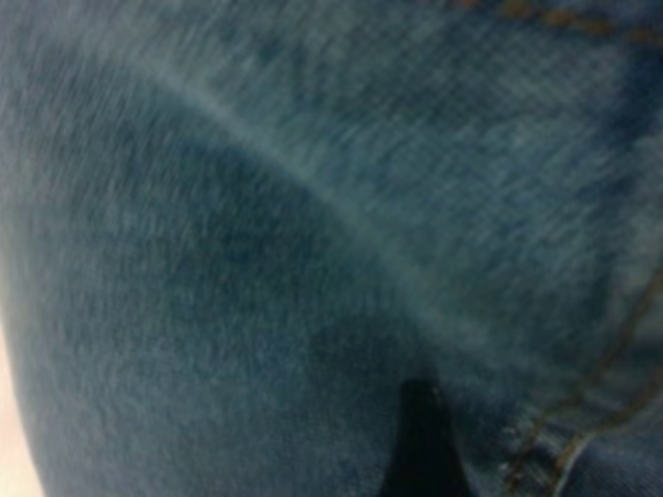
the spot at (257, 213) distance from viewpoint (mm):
128
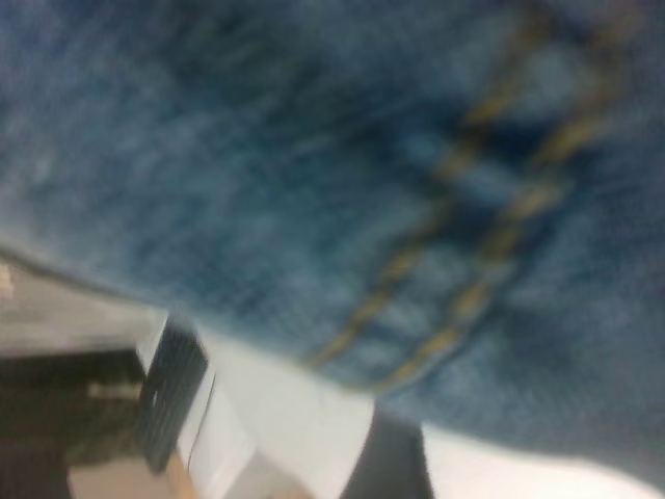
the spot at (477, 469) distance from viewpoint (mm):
228
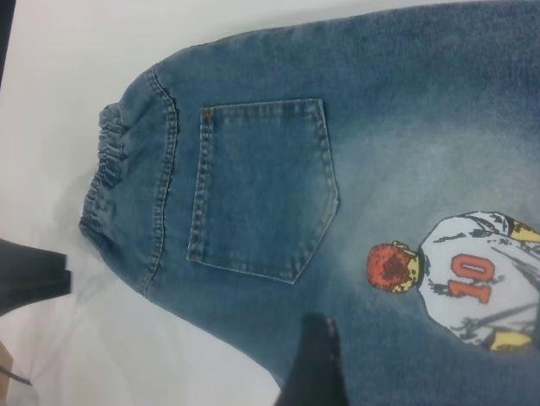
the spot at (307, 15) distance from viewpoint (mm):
397
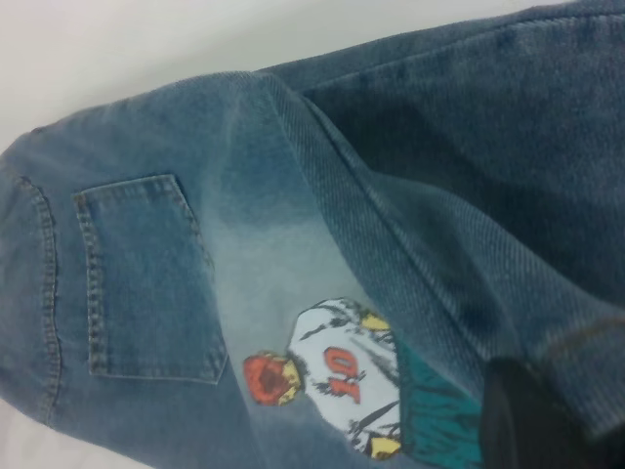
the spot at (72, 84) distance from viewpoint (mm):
454
